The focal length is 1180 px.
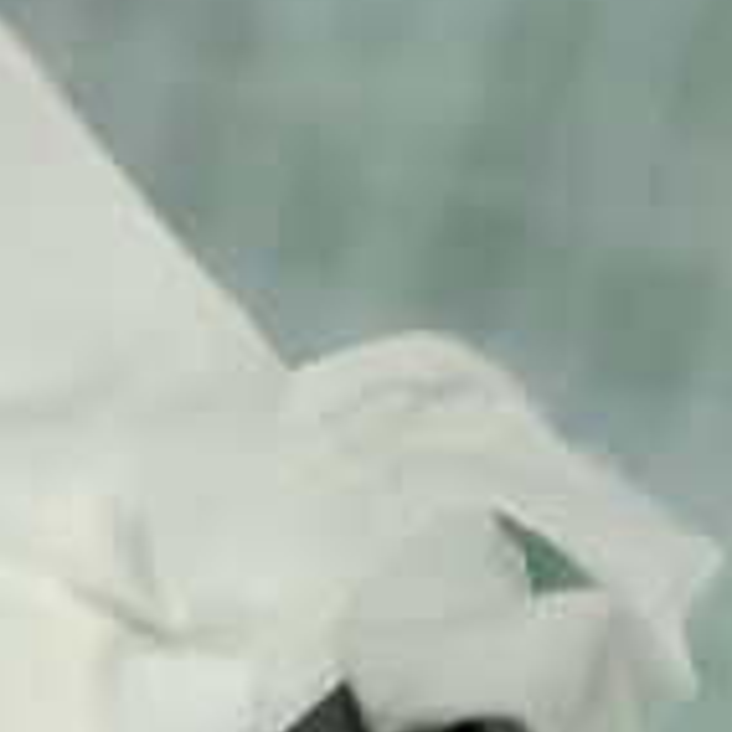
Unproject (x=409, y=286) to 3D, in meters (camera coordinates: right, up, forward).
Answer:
(0.017, 0.030, 0.456)

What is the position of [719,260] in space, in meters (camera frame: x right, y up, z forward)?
(0.114, 0.034, 0.387)

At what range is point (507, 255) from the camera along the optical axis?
17.00 inches

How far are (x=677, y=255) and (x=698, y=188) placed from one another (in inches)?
0.87

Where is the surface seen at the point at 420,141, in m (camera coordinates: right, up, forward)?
(0.020, 0.084, 0.453)

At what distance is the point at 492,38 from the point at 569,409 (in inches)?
5.33

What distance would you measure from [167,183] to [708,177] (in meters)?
0.24

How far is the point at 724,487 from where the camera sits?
0.39 meters

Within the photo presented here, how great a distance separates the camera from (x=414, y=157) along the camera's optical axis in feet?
1.49

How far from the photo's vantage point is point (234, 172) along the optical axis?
0.50 metres

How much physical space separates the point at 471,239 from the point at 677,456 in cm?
11.1

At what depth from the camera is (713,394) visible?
1.273 ft

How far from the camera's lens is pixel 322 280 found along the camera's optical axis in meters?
0.48

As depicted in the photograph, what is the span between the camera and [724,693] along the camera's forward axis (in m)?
0.38

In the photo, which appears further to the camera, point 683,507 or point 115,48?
point 115,48

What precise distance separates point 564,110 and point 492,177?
1.38 inches

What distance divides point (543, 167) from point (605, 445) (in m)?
0.10

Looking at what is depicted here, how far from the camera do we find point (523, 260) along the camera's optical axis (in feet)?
1.40

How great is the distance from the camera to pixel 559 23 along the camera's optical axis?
0.42 m
